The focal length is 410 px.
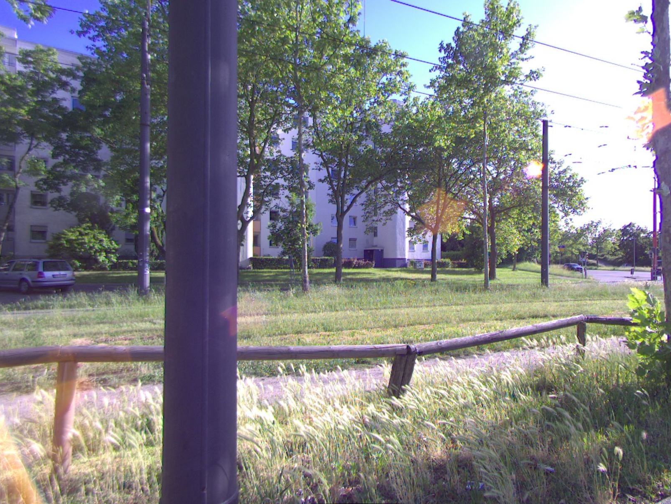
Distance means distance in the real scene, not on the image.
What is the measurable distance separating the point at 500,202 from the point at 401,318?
29225 millimetres

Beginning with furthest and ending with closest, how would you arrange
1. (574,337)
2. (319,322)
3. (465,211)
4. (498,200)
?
(465,211) > (498,200) > (319,322) > (574,337)

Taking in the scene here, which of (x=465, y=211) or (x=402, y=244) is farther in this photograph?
(x=402, y=244)

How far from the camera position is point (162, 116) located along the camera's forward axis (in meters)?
1.87

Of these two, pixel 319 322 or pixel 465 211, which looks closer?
pixel 319 322

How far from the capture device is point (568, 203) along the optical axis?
31201 millimetres

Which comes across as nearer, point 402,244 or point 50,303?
point 50,303

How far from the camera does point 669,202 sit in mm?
4068

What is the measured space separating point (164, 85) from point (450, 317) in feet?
28.2

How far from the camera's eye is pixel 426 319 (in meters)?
9.19

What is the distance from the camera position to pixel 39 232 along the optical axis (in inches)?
1457

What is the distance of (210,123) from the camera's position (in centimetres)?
190

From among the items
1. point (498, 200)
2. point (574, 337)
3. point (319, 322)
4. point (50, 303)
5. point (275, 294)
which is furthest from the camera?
point (498, 200)

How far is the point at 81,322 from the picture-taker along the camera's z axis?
8.79m

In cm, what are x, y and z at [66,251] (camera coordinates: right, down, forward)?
(-2329, 1, 3766)

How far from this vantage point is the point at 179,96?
1843 millimetres

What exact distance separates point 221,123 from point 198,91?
174mm

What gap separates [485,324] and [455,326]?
3.03ft

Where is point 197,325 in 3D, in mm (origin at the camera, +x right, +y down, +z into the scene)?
(-2513, 1288, 7751)

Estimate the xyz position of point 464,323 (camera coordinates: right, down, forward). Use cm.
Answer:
(269, 143, 838)

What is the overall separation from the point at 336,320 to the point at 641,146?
20.0 feet

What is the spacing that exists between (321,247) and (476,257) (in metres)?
18.4

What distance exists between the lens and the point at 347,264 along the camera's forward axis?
46.8 m
